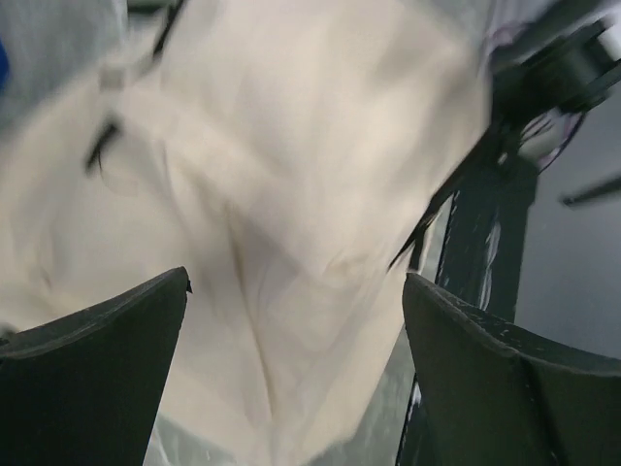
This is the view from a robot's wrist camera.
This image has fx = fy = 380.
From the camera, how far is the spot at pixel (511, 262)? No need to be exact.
19in
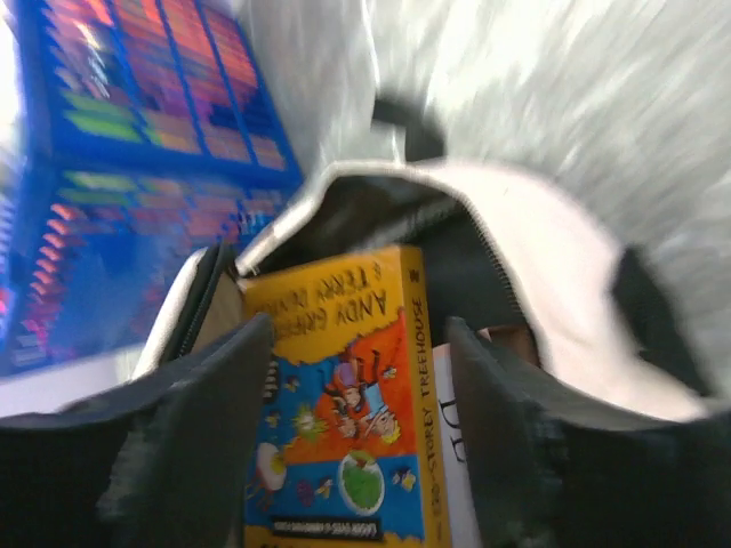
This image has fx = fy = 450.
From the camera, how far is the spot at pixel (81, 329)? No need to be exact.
16in
